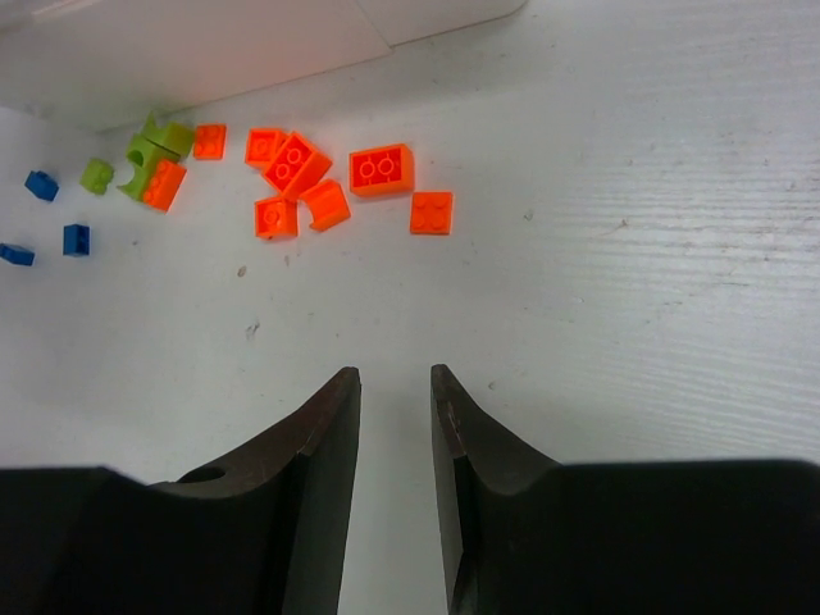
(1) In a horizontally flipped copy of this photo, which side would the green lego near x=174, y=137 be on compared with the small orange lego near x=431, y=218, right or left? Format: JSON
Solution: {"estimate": "right"}
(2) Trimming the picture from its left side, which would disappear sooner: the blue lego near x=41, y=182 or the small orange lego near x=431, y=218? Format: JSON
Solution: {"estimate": "the blue lego"}
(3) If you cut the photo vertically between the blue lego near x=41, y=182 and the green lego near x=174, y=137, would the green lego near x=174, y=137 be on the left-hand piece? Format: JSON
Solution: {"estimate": "no"}
